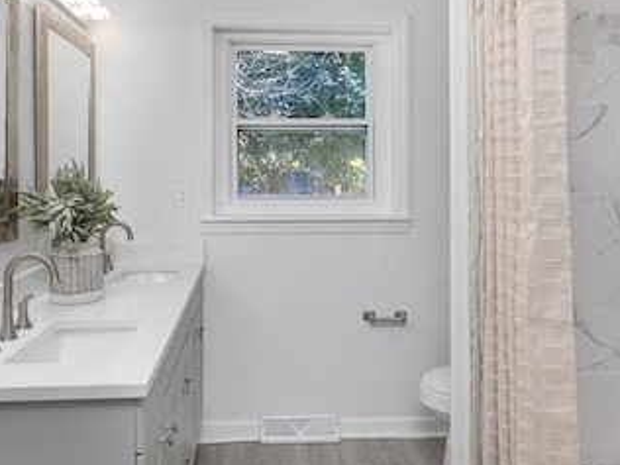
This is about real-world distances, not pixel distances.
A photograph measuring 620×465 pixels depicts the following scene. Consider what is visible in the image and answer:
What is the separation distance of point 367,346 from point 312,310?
33cm

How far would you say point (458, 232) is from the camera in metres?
1.90

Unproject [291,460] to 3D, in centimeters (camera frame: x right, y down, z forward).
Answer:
(-9, 102, 264)

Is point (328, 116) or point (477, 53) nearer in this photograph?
point (477, 53)

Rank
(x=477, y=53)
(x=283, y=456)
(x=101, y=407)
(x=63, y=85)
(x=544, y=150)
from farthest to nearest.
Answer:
(x=283, y=456) → (x=63, y=85) → (x=477, y=53) → (x=544, y=150) → (x=101, y=407)

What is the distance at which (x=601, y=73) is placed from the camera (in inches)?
69.9

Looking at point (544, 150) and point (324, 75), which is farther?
point (324, 75)

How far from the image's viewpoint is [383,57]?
2802 millimetres

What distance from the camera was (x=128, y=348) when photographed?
4.90ft

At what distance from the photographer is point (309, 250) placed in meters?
2.75

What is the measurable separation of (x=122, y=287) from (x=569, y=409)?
1.65 m

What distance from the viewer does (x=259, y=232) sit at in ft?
8.92

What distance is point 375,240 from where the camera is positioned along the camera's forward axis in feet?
9.13

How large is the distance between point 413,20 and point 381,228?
41.6 inches

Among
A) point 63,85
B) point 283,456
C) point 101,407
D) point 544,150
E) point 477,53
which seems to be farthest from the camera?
point 283,456

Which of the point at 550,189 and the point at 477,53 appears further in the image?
the point at 477,53

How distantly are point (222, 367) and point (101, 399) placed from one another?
1.59 metres

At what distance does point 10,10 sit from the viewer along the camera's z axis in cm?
166

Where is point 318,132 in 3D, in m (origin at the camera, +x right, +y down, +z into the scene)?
(0.04, -0.54, 2.87)

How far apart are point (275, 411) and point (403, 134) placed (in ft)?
4.92

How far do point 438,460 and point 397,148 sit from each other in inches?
57.5

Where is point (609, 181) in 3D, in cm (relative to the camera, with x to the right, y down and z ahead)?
(95, -17, 182)

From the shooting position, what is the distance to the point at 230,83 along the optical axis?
9.08 feet
